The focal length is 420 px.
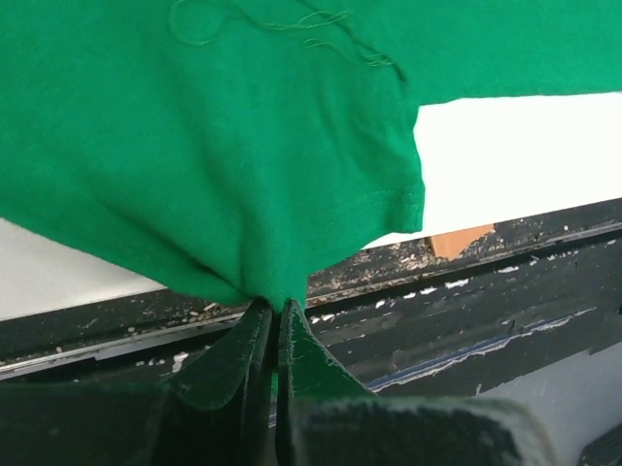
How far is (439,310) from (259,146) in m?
0.169

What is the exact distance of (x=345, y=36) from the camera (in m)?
0.156

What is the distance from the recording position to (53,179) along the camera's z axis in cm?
12.8

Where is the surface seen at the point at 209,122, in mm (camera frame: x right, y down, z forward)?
(-34, -37, 138)

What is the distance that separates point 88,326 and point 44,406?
148 millimetres

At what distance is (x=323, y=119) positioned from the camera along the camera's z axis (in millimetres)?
164

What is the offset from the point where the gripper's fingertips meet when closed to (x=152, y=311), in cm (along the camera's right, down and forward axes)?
(-5.5, 0.7, 2.4)

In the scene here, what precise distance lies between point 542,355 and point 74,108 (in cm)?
37.5

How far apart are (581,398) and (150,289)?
1.502 ft

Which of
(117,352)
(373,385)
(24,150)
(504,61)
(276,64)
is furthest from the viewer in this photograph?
(373,385)

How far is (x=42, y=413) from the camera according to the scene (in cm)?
3.1

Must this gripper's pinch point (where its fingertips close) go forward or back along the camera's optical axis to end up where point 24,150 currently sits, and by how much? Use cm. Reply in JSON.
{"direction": "back", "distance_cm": 2.5}

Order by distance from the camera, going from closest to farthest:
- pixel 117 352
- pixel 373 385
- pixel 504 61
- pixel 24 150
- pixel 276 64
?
pixel 24 150, pixel 276 64, pixel 117 352, pixel 504 61, pixel 373 385

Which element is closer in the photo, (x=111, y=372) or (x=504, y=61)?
(x=111, y=372)

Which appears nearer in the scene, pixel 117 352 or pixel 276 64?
pixel 276 64

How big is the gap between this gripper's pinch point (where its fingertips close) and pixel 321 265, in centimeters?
3.8

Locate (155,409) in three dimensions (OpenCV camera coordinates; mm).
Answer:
(-13, 15, 35)

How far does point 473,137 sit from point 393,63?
0.225 ft

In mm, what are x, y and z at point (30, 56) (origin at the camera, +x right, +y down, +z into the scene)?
(-80, -50, 116)

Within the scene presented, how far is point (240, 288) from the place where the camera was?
155 mm

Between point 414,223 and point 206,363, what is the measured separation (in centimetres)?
12.8

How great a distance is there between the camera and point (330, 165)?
0.553 feet

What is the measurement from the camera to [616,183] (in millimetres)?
292

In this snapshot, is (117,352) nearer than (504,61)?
Yes

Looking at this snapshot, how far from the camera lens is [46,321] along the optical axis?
0.501ft

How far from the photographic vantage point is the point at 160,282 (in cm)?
15.4

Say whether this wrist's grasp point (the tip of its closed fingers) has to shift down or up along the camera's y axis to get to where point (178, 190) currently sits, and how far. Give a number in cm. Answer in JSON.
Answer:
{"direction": "up", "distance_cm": 4.0}
